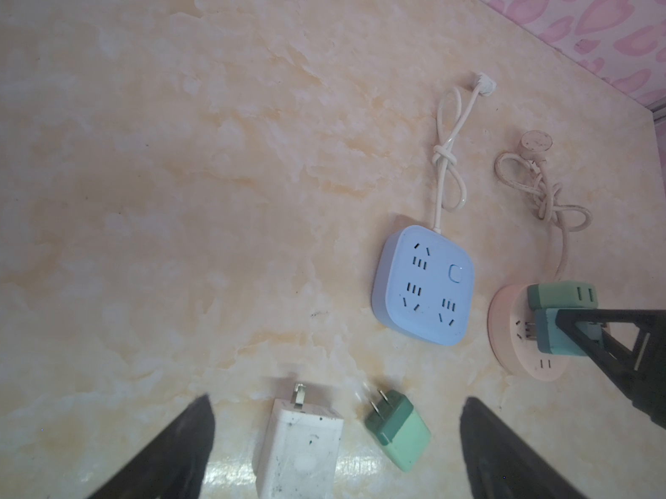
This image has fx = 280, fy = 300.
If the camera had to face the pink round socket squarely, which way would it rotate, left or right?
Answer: right
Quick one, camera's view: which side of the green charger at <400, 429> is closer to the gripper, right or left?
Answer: left
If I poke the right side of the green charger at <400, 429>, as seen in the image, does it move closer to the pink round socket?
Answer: no
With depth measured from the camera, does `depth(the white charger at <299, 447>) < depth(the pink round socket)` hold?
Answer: yes
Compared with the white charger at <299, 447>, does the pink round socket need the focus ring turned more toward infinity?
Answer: yes
